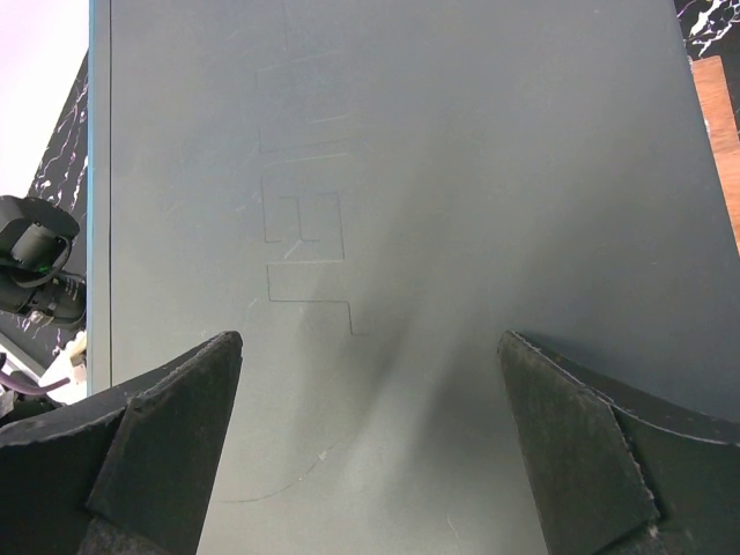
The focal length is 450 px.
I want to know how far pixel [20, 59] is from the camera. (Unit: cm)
around 72.0 centimetres
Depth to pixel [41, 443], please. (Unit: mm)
around 62 millimetres
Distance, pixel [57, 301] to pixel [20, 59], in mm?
around 500 millimetres
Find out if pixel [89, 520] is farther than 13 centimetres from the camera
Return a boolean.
false
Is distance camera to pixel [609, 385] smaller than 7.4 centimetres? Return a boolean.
false
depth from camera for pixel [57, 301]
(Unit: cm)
around 48.3 centimetres
